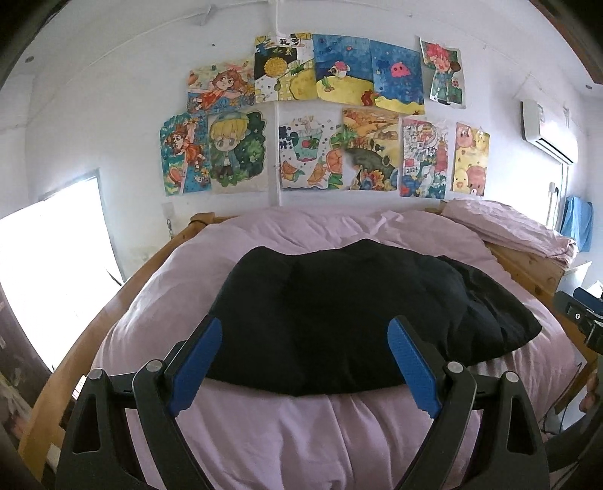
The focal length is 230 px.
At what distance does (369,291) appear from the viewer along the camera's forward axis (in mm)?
294

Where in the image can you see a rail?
(94, 339)

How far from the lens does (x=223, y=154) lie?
84.1 cm

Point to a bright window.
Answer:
(49, 271)

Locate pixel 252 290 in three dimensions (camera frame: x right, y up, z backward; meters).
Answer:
(-0.072, -0.050, -0.321)

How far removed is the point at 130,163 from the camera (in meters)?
0.795

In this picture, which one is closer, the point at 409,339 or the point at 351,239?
the point at 409,339

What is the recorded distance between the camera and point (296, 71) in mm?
692

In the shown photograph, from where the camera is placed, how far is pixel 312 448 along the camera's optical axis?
0.211m

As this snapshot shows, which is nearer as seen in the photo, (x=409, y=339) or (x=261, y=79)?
(x=409, y=339)

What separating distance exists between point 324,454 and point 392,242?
0.691 metres

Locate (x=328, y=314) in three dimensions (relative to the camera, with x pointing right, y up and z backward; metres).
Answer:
(0.030, -0.073, -0.279)

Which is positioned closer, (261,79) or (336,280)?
(336,280)

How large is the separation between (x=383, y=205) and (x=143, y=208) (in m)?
1.137

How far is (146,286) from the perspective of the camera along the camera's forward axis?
417 millimetres

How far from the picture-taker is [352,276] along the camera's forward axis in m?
0.323

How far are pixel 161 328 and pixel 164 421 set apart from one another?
1.055ft

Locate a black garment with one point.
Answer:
(351,313)

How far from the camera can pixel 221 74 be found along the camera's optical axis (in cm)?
67.4

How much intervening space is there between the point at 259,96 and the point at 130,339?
2.890 ft
